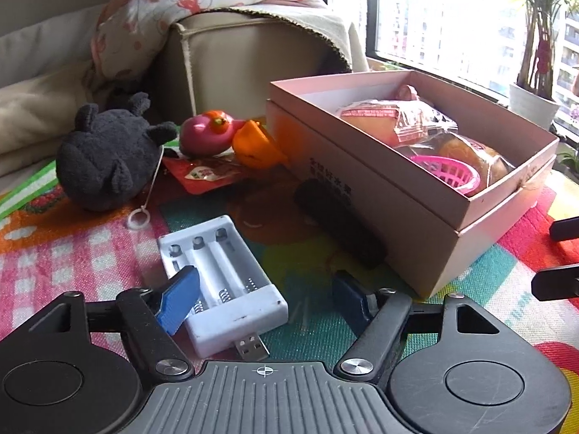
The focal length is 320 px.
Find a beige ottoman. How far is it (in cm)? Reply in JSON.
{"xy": [246, 57], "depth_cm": 34.3}
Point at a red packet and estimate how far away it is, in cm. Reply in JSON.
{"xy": [204, 175], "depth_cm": 22.1}
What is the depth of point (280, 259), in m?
0.187
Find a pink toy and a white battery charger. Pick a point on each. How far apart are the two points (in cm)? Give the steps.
Pink toy: at (208, 133), depth: about 23.5 cm
White battery charger: at (221, 280), depth: about 14.6 cm
Difference across the image: about 9.2 cm
Depth difference = 23.5 - 14.6 = 8.9 cm
Total distance = sqrt(difference across the image^2 + depth difference^2) = sqrt(9.2^2 + 8.9^2) = 12.8 cm
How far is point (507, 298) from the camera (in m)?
0.145
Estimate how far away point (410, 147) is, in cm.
22.9
